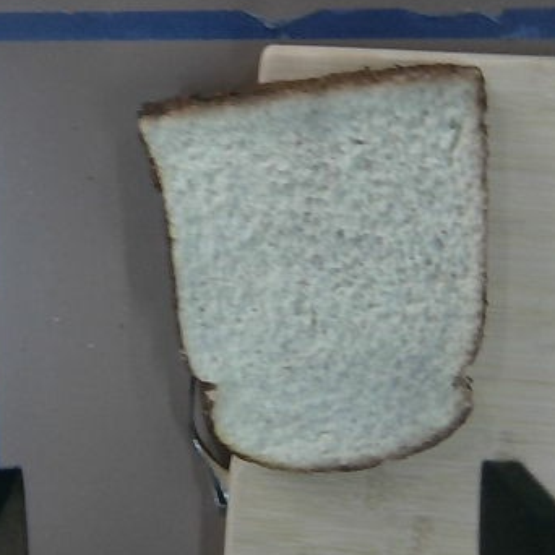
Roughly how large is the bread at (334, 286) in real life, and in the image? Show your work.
Physical size: about 13.4 cm
Edge pixels: (308, 80), (358, 468)
Size in the image = sqrt((358 - 308)^2 + (468 - 80)^2) = 391 px
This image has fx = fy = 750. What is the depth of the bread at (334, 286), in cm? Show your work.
Depth = focal length * physical size / size in the image = 750 * 13.4 / 391 = 25.7 cm
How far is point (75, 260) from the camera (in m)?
0.28
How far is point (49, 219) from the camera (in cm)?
28.1
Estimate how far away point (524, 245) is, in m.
0.25
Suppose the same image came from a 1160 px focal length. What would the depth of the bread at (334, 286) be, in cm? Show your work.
Depth = focal length * physical size / size in the image = 1160 * 13.4 / 391 = 39.8 cm
